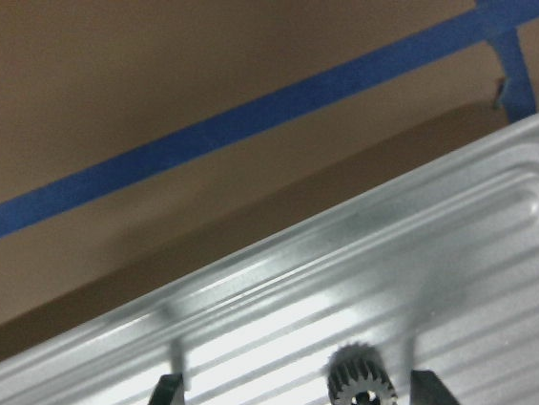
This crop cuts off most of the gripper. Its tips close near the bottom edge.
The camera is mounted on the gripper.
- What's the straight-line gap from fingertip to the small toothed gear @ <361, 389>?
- From the fingertips, the distance to the small toothed gear @ <361, 389> comes to 25 millimeters.
